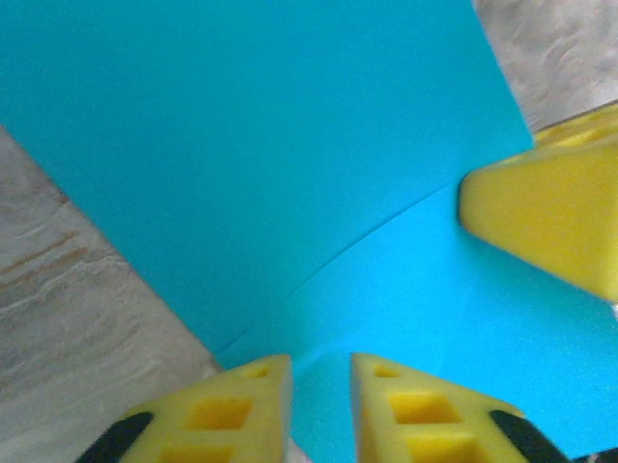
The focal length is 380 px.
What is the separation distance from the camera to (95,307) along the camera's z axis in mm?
75

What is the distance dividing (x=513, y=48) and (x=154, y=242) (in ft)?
0.448

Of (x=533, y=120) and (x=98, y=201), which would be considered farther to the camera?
(x=533, y=120)

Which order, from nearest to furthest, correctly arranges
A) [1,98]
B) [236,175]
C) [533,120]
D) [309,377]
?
[1,98] → [236,175] → [309,377] → [533,120]

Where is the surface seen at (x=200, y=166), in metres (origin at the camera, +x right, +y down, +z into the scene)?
(-0.024, -0.014, 0.081)

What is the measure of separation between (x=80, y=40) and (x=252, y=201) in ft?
0.144

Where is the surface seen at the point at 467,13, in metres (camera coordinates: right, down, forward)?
(0.039, -0.055, 0.095)

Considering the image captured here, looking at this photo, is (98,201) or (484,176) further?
(484,176)

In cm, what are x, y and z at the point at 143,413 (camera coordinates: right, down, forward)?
(-2.9, 3.1, 6.4)

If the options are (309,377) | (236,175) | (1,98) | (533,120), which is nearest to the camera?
(1,98)

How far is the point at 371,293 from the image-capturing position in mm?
105

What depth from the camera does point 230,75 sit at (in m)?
0.080

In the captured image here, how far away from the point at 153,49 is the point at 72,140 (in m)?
0.023

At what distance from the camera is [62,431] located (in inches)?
3.01

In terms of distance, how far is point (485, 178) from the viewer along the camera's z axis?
0.094m

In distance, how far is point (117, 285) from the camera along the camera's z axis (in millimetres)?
77

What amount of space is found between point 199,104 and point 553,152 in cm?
7.7

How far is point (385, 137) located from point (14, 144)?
77mm

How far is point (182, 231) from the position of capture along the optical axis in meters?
0.082

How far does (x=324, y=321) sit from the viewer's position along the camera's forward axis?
0.103 m

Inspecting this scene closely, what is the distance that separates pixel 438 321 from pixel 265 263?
0.188 ft

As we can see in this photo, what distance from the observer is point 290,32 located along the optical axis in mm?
84

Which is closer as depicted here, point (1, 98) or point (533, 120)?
point (1, 98)
